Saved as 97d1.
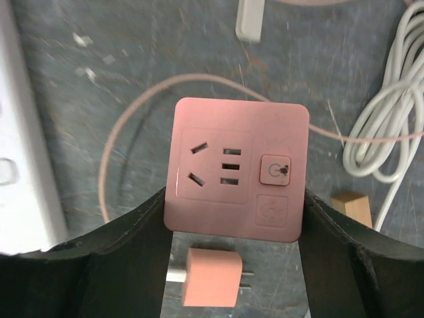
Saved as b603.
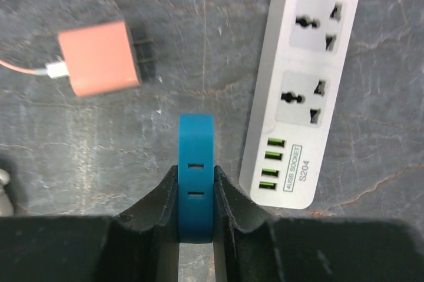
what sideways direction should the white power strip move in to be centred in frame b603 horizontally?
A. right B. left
B.
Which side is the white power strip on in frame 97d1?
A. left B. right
A.
